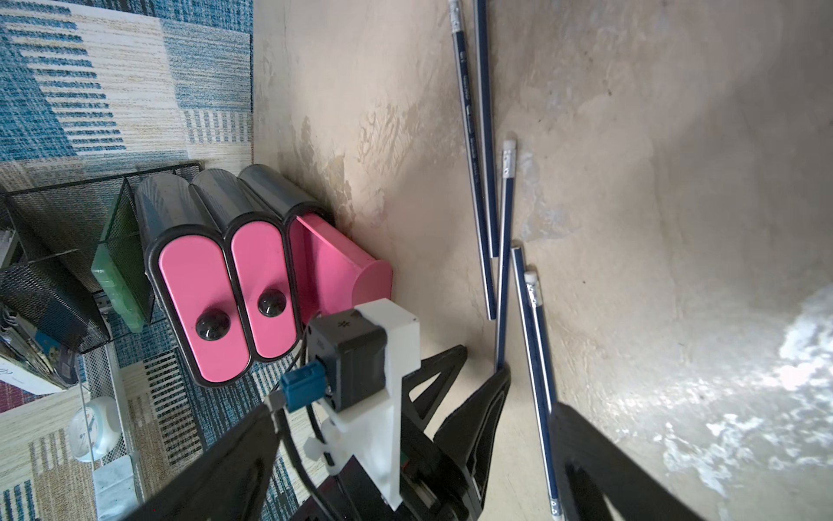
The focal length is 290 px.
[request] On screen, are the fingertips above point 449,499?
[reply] Yes.
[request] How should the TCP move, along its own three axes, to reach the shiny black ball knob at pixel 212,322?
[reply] 8.2 in left, then 4.0 in down, then 7.0 in forward.
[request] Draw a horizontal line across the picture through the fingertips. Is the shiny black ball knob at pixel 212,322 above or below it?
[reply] Above.
